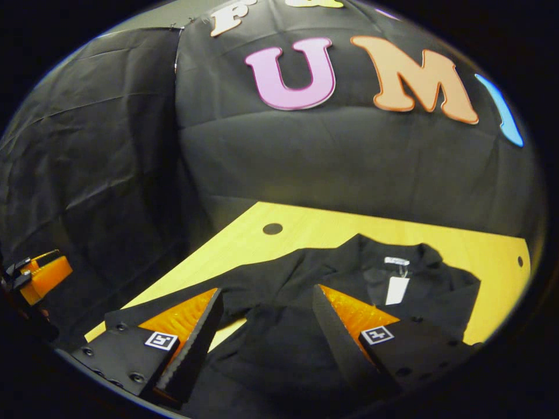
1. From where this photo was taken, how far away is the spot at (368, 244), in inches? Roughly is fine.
15 inches
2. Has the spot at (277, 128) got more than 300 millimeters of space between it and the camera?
yes
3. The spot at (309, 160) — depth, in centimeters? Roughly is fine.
62 centimeters
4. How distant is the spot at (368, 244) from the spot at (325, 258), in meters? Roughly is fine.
0.11 meters
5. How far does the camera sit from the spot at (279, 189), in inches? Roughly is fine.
29 inches
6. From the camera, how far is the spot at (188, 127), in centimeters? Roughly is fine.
76 centimeters
